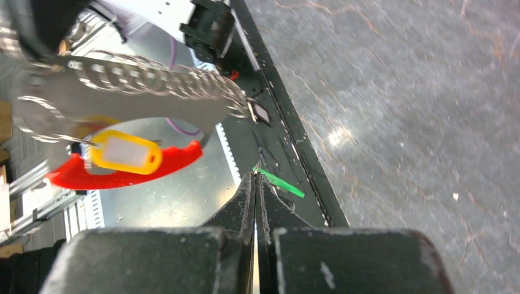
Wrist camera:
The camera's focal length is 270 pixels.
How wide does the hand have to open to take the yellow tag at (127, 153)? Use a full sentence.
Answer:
The width of the yellow tag at (127, 153) is 2.2 cm.
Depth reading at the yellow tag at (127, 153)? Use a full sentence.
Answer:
The distance between the camera and the yellow tag at (127, 153) comes out to 15.3 cm.
